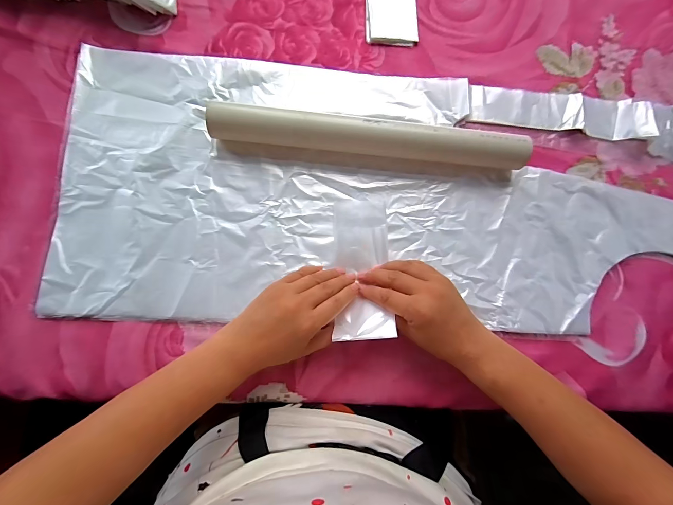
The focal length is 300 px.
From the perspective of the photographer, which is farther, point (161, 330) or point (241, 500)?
point (161, 330)

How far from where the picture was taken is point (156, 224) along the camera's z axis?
335 mm

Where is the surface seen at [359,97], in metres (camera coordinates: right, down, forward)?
(0.028, -0.189, 0.370)

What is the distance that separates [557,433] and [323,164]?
345 millimetres

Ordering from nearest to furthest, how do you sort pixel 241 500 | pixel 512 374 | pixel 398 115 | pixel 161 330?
pixel 241 500
pixel 512 374
pixel 161 330
pixel 398 115

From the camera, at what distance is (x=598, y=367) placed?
34.3cm

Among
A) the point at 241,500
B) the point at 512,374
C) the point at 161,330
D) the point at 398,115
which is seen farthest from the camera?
the point at 398,115

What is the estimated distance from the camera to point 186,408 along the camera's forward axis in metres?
0.258

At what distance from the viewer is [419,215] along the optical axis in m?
0.357

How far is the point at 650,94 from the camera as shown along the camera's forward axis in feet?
1.296

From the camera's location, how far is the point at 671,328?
13.89 inches

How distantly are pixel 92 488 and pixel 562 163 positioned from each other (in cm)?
55.8

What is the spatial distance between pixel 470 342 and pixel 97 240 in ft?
1.308

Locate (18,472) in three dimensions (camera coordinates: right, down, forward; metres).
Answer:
(-0.222, 0.153, 0.216)

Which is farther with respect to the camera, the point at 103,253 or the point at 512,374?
the point at 103,253

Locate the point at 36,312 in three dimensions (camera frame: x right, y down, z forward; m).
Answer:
(-0.307, 0.061, 0.316)

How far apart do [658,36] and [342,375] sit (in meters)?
0.607

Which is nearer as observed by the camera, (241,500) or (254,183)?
(241,500)

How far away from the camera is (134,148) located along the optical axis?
343 millimetres

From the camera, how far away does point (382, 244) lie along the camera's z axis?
34.5 cm

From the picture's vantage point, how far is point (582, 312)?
1.132 ft

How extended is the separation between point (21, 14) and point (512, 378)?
26.16 inches

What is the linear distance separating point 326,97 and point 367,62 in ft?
0.238
